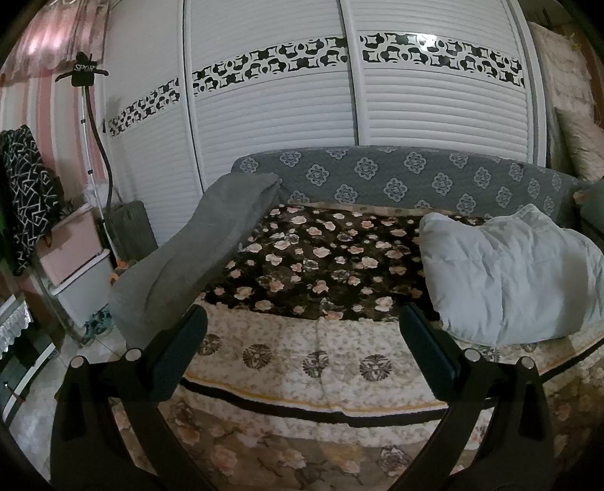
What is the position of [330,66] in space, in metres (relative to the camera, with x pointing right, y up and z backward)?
(0.132, 0.816, -0.846)

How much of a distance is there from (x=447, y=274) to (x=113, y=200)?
6.818ft

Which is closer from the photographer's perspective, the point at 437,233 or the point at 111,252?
the point at 437,233

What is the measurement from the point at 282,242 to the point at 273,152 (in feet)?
1.503

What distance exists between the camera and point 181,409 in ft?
0.745

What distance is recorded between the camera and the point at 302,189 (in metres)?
0.838

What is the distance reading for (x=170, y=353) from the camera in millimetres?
72

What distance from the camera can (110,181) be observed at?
100.7cm

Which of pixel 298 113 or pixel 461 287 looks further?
pixel 298 113

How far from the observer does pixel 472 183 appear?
2.162 feet

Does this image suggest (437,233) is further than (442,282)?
Yes

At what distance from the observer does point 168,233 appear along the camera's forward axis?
151.6 cm

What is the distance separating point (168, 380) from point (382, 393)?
0.903 ft

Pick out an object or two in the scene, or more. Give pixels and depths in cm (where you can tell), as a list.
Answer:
- stand (98, 140)
- bare bed cover (321, 257): 56.1 cm
- grey towel (196, 249): 52.1 cm

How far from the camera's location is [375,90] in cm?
82.8

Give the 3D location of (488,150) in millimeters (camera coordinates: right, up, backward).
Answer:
(887, 441, -780)

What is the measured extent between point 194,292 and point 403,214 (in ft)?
2.114

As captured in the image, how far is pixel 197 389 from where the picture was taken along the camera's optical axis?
263 mm
